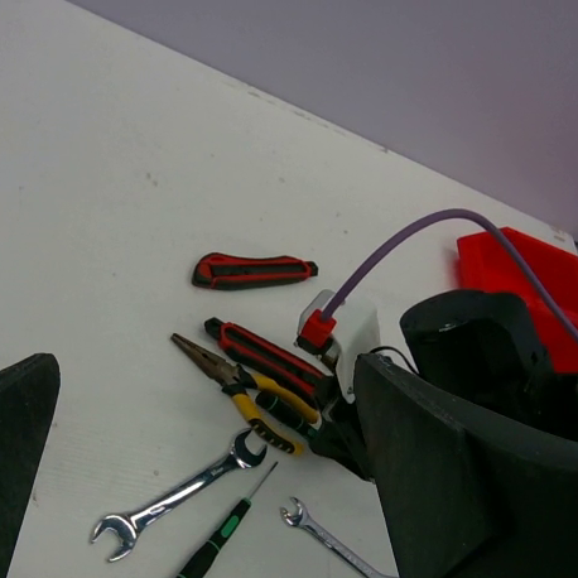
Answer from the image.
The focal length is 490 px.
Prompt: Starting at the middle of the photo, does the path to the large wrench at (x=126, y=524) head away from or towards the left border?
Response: towards

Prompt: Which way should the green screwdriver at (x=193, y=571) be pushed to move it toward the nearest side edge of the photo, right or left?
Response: left

